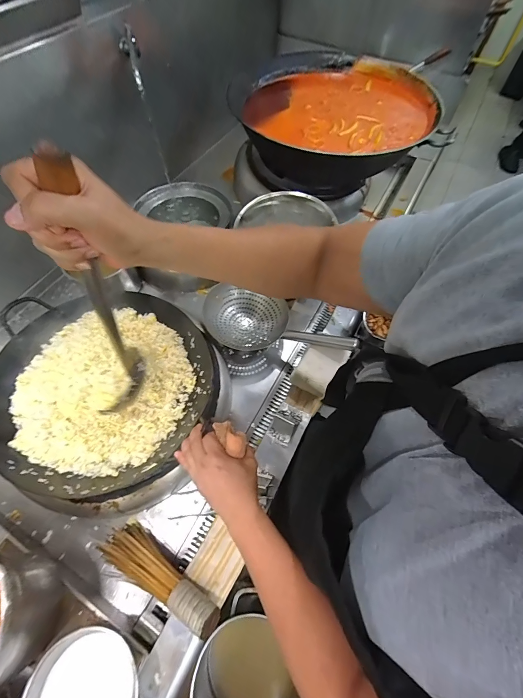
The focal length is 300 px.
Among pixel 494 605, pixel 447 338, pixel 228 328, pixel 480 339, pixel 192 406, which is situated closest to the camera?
pixel 494 605

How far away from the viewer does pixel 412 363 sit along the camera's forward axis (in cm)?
23.7

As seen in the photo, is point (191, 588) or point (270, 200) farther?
point (270, 200)

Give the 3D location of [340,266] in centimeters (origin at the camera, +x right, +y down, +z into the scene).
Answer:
(8.9, -9.2, 33.9)

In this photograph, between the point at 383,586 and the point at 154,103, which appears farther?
the point at 154,103

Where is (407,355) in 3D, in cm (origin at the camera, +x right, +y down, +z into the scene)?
(11.8, 0.5, 24.2)

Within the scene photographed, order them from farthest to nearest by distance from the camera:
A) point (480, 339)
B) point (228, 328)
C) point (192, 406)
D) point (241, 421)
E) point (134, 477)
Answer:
point (228, 328) → point (241, 421) → point (192, 406) → point (134, 477) → point (480, 339)

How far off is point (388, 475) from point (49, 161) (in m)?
0.339

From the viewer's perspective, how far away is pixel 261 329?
0.884 m

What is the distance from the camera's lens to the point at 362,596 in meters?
0.220

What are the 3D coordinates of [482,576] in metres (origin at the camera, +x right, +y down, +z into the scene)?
(0.115, 0.118, 0.156)

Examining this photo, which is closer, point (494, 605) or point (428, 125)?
point (494, 605)

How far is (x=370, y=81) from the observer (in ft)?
3.504

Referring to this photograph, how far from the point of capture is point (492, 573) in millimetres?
153

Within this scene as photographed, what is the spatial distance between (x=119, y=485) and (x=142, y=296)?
411 mm

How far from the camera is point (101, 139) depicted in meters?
0.985

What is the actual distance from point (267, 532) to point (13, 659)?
446mm

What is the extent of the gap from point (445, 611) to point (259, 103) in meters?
1.337

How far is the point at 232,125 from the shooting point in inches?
50.38

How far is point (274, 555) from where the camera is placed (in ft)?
1.303

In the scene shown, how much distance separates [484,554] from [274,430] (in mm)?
566

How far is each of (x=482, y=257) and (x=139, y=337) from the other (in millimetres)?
684

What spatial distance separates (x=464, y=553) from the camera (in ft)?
0.543
